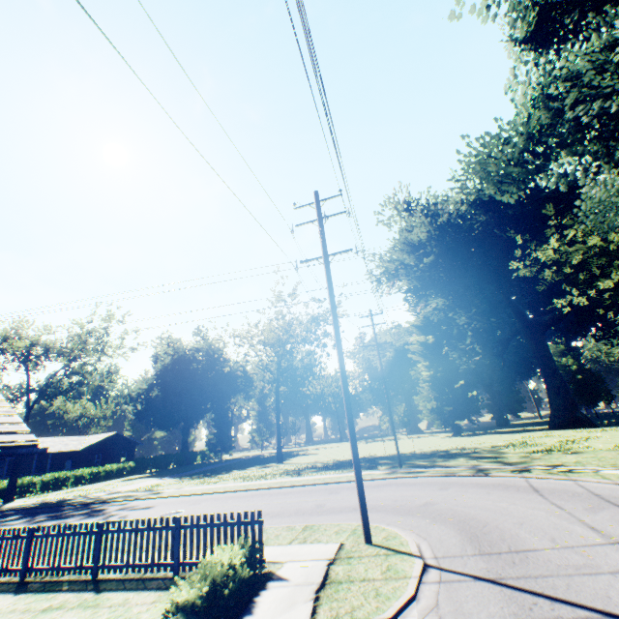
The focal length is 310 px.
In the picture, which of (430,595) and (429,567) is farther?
(429,567)

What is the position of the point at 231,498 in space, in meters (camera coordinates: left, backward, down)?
(4.47, -17.75, 10.84)

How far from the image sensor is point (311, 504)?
13930mm

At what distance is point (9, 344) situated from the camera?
35.6m

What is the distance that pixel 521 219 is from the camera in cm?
3288

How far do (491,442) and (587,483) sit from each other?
2266 cm

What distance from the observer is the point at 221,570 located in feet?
20.0

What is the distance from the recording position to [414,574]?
625cm

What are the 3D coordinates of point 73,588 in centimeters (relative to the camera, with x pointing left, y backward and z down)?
(597, -785, 708)

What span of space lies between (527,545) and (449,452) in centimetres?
2319

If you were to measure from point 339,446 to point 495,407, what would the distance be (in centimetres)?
3315

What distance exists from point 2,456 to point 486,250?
42.4m

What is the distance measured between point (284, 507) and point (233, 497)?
219 inches

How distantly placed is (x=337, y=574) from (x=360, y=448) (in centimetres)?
4347

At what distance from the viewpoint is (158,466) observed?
51.5 metres

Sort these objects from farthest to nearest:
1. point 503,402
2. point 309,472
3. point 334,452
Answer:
point 503,402, point 334,452, point 309,472

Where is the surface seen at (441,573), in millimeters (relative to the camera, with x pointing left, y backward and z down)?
(-2738, -6418, 5465)

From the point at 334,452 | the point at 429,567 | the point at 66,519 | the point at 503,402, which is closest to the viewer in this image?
the point at 429,567

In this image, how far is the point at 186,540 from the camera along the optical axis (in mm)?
8164

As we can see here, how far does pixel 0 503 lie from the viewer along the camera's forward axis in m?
29.8

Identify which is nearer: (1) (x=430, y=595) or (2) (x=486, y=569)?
(1) (x=430, y=595)

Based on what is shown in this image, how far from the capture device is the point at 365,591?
5.85 metres

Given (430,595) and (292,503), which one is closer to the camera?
(430,595)
